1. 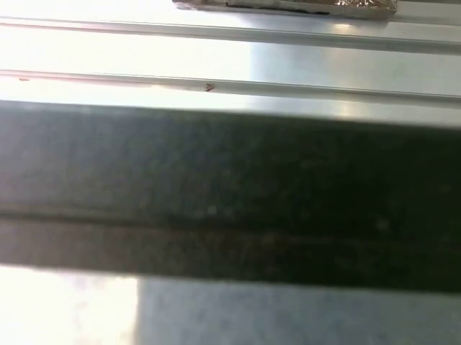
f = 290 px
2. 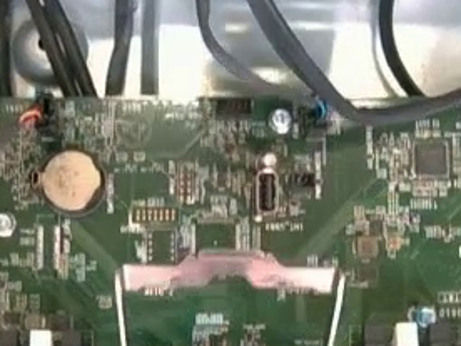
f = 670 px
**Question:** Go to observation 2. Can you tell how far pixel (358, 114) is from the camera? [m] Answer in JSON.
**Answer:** {"value_m": 0.216}

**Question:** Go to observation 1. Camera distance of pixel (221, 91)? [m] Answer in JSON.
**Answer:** {"value_m": 0.205}

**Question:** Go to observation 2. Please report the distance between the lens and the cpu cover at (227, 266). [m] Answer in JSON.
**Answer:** {"value_m": 0.220}

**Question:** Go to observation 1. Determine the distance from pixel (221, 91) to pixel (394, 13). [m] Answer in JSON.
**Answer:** {"value_m": 0.135}

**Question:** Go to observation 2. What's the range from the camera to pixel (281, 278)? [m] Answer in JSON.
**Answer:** {"value_m": 0.223}

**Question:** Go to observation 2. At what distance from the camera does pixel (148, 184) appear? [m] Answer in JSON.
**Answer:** {"value_m": 0.227}

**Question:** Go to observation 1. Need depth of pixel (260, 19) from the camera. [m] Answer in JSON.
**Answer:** {"value_m": 0.205}

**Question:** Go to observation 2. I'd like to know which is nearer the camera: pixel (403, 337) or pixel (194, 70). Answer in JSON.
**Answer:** {"value": "pixel (403, 337)"}

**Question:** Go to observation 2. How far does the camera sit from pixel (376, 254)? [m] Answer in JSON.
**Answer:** {"value_m": 0.224}

